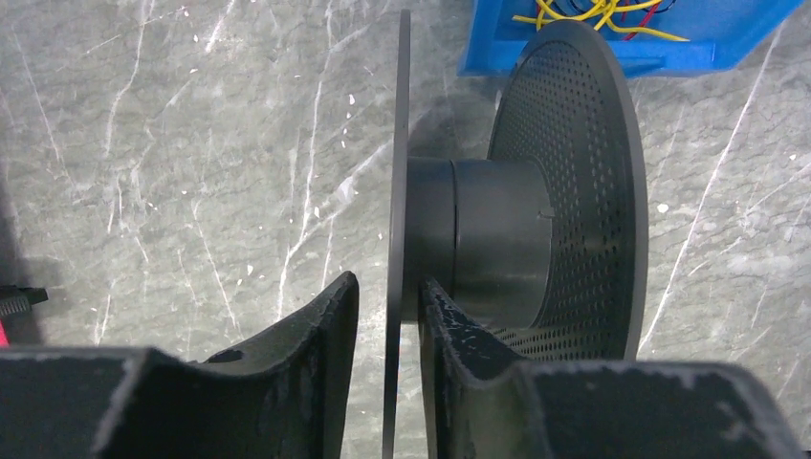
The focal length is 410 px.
Determine the axial distance between the fingertips and the blue bin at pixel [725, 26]. (in centimetres)
14.8 cm

Where is the blue bin left-right relative to the gripper fingers, and how far, in centimetres?
Right 17.9 cm

